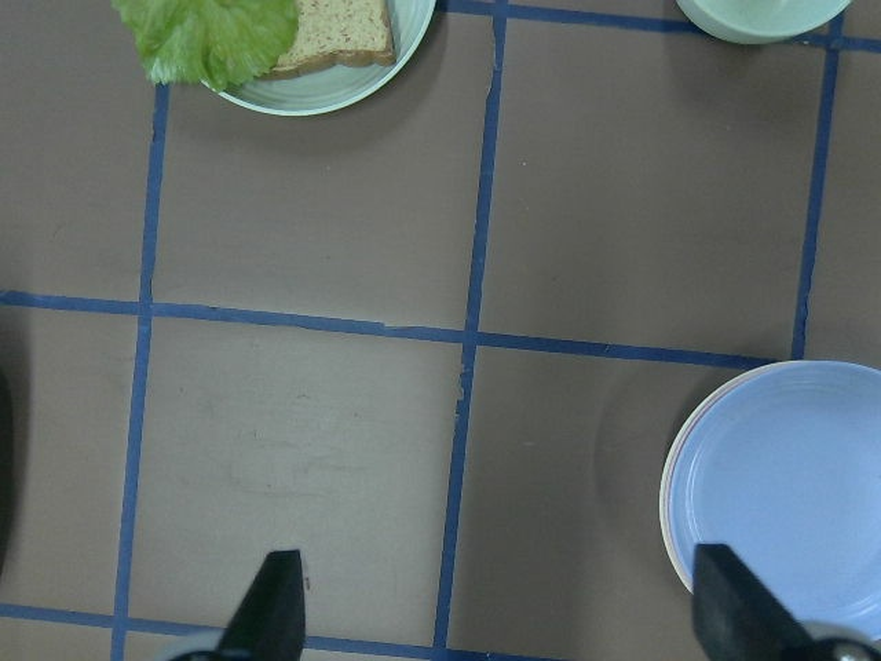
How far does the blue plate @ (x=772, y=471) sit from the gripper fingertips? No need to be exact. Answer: 39cm.
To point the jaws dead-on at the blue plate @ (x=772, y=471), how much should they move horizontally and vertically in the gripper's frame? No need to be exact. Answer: 23cm to the right, 8cm down.
